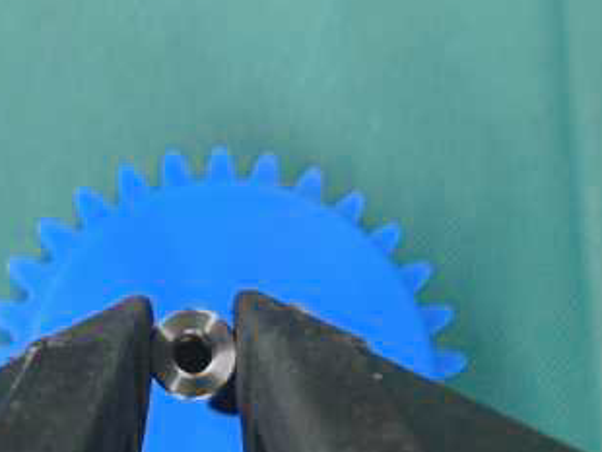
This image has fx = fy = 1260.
Would the spot at pixel <356, 82> be more than 50cm from the camera in this shot? (Y/N) N
So how far away from us is the point @ <197, 354> in this picture? Roughly is fine. 16cm
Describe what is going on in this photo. Two dark gripper fingers hold a small, shiny metal piece with a dark round center. Behind it is a toothed blue wheel lying on a plain green surface. The picture is somewhat blurry.
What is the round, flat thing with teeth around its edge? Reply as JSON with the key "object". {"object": "gear"}
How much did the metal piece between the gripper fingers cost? Can't tell from the photo.
How far away from the viewer does the spot at pixel <125, 268> sit? Roughly is fine. 21cm
I'd like the distance from the camera to the gear @ <216, 239>. Roughly is fine. 22cm
